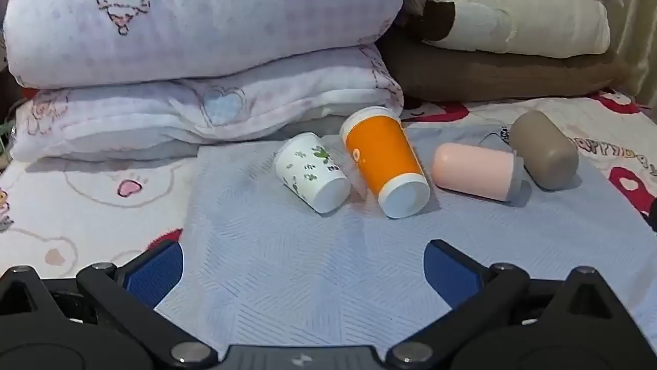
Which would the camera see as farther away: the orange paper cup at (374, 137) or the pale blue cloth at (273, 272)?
orange paper cup

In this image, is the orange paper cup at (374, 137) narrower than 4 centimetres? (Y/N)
N

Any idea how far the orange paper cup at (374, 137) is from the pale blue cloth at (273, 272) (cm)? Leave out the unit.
20.5

